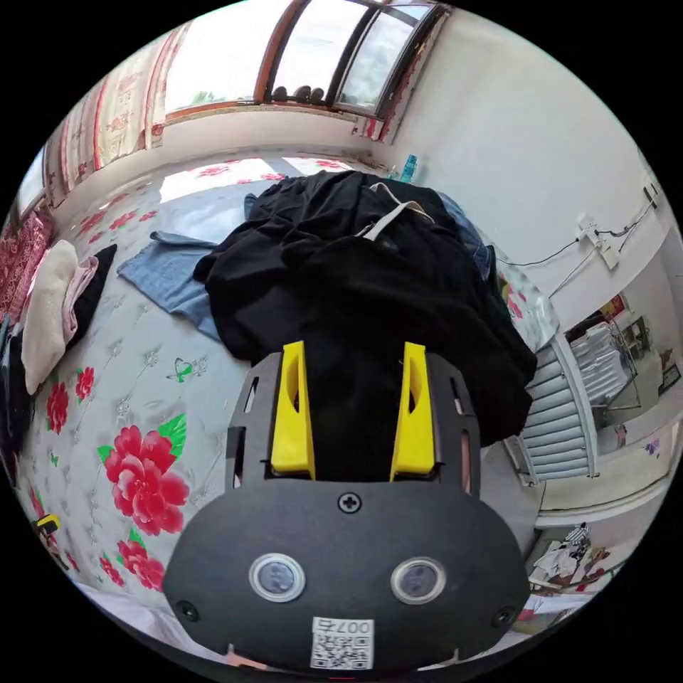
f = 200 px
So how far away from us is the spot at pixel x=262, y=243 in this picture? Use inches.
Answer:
11.0 inches
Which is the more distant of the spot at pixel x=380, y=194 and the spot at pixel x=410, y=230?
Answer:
The spot at pixel x=380, y=194
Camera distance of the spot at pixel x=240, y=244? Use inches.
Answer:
10.5 inches
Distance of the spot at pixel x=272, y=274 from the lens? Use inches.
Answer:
10.0 inches
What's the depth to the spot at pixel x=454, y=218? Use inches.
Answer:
11.7 inches
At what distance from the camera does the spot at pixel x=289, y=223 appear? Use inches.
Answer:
12.1 inches
